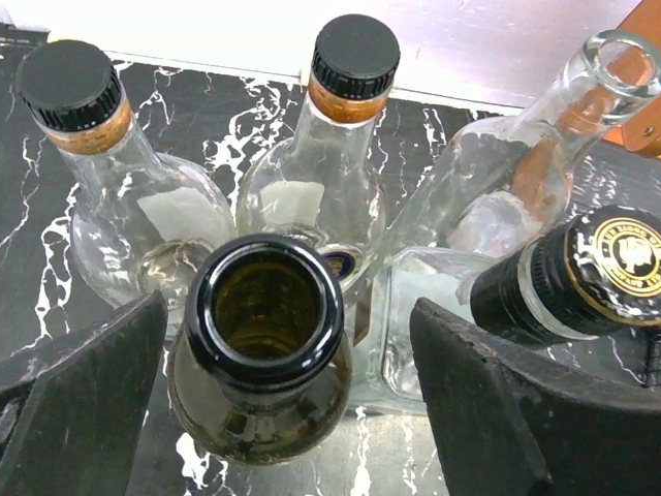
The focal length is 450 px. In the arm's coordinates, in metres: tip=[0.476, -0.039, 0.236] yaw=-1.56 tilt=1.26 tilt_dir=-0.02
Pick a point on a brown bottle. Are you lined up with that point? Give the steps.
Brown bottle: pixel (268, 247)
Spot straight below the gripper: (284, 305)
Gap right in the image ≈ -0.007 m
Gap up in the image ≈ -0.003 m
Image right, in the arm's axes = (cos(yaw), sin(yaw)) = (cos(-1.56), sin(-1.56)) = (0.011, -1.000)
Image up, in the arm's axes = (-sin(yaw), cos(yaw)) = (1.000, 0.011)
Move = gap right × image right + gap up × image up = -0.007 × (0.011, -1.000) + (-0.003) × (1.000, 0.011) = (-0.003, 0.007) m
Target = tip + move = (0.476, -0.039) + (-0.003, 0.007) = (0.473, -0.032) m
Length of the move = √((-0.003)² + 0.007²) = 0.008 m
Lined up (within 0.02 m)? 0.008 < 0.02, so yes
